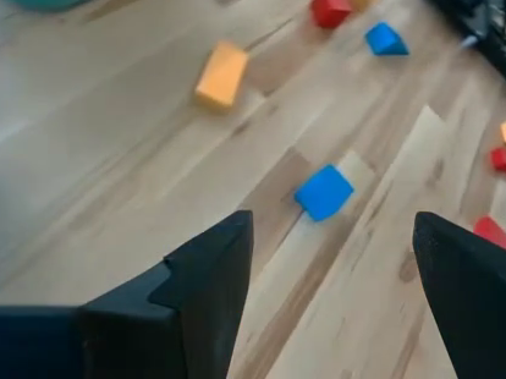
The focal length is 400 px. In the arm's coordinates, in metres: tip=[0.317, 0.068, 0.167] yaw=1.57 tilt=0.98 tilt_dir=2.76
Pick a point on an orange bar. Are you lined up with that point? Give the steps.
Orange bar: pixel (221, 73)
Going straight down, the gripper lands at: (182, 322)
Gap right in the picture ≈ -0.001 m
Gap up in the picture ≈ 0.187 m
Picture right, in the arm's axes = (cos(yaw), sin(yaw)) = (cos(1.57), sin(1.57)) = (0.001, 1.000)
Picture up, in the arm's axes = (-sin(yaw), cos(yaw)) = (-1.000, 0.001)
Move = gap right × picture right + gap up × picture up = -0.001 × (0.001, 1.000) + 0.187 × (-1.000, 0.001) = (-0.187, -0.001) m
Goal = tip + move = (0.317, 0.068) + (-0.187, -0.001) = (0.130, 0.067) m
Distance to move = √((-0.187)² + (-0.001)²) = 0.187 m
Lined up (within 0.02 m)? 0.187 ≥ 0.02, so no
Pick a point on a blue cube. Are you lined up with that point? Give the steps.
Blue cube: pixel (324, 193)
Going straight down, the gripper lands at: (182, 322)
Gap right in the picture ≈ 0.091 m
Gap up in the picture ≈ 0.098 m
Picture right, in the arm's axes = (cos(yaw), sin(yaw)) = (cos(1.57), sin(1.57)) = (0.001, 1.000)
Picture up, in the arm's axes = (-sin(yaw), cos(yaw)) = (-1.000, 0.001)
Move = gap right × picture right + gap up × picture up = 0.091 × (0.001, 1.000) + 0.098 × (-1.000, 0.001) = (-0.098, 0.091) m
Goal = tip + move = (0.317, 0.068) + (-0.098, 0.091) = (0.219, 0.159) m
Distance to move = √((-0.098)² + 0.091²) = 0.134 m
Lined up (within 0.02 m)? 0.134 ≥ 0.02, so no
